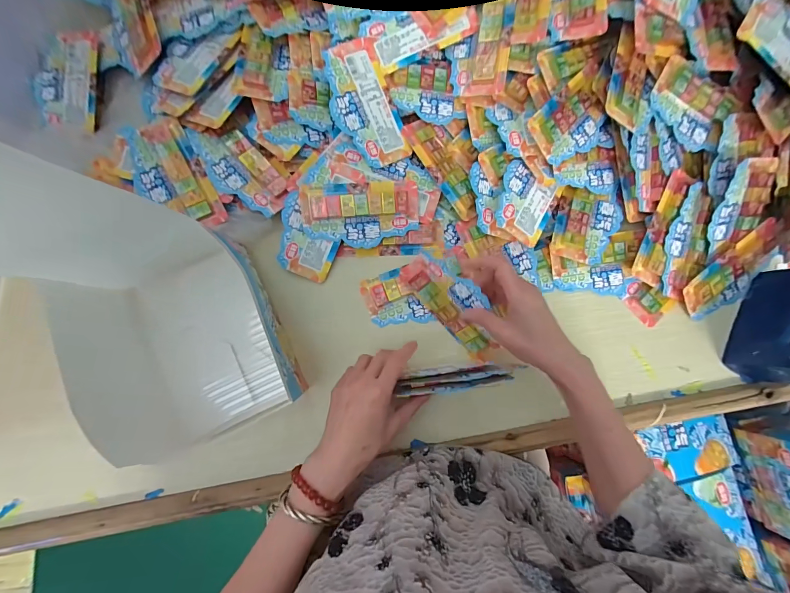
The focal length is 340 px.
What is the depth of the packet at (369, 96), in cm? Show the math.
Opposite edges: (342, 42), (382, 166)
Physical span ≈ 16.1 cm
Span in the image = sqrt((382 - 342)^2 + (166 - 42)^2) = 130 px
Distance = focal length * physical span / span in the image = 340 * 16.1 / 130 = 42.1 cm
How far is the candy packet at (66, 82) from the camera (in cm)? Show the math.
Opposite edges: (68, 32), (64, 126)
Physical span ≈ 12.0 cm
Span in the image = sqrt((68 - 64)^2 + (126 - 32)^2) = 94 px
Distance = focal length * physical span / span in the image = 340 * 12.0 / 94 = 43.4 cm
